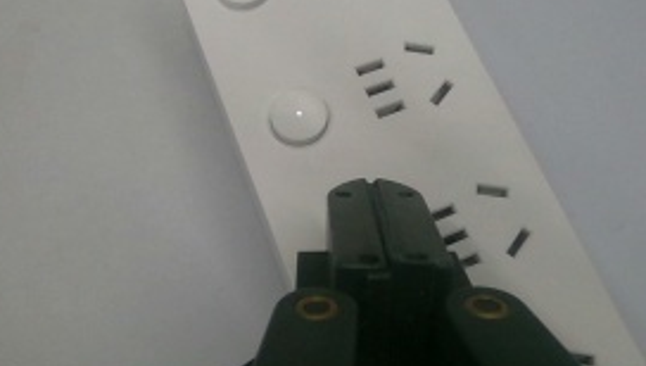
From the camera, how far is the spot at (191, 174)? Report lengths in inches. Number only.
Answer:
6.1
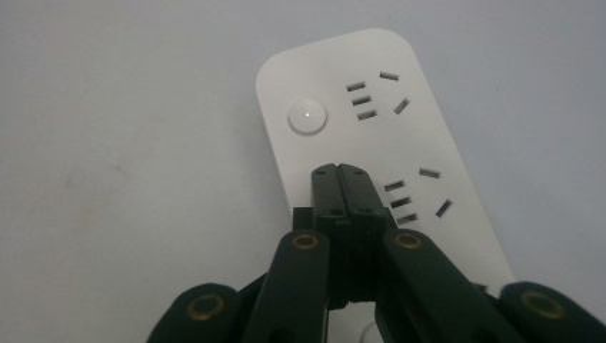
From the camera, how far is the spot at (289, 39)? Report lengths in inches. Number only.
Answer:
6.4
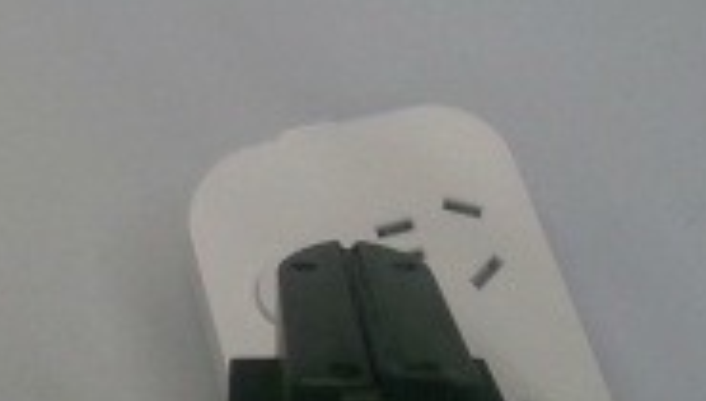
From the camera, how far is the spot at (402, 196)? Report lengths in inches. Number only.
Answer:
6.5
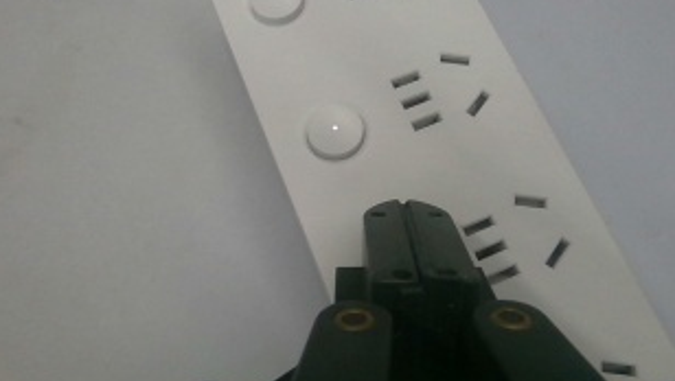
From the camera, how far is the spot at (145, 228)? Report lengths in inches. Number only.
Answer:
5.7
